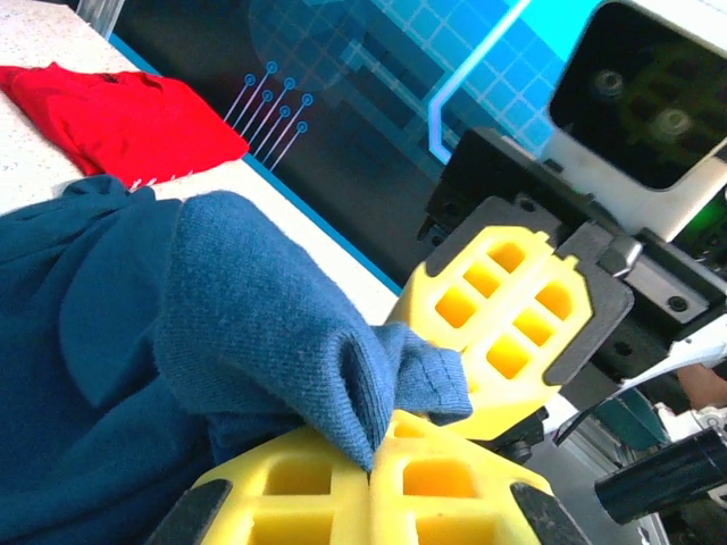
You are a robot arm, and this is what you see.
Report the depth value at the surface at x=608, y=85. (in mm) It's about 115 millimeters away.
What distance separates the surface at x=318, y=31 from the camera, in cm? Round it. About 64 centimeters.
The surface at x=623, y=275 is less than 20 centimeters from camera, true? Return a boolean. True
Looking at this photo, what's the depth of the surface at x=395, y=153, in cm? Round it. It's about 69 centimeters away.
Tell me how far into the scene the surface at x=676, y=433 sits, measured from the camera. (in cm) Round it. It's about 114 centimeters away.
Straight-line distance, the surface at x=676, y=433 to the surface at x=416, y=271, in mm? roughly 1363 millimeters
